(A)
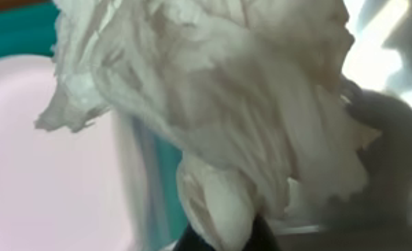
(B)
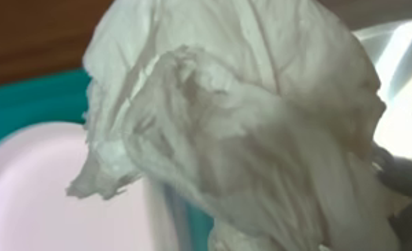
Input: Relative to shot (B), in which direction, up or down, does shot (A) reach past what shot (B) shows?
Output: Down.
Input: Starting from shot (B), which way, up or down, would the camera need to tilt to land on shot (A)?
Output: Down.
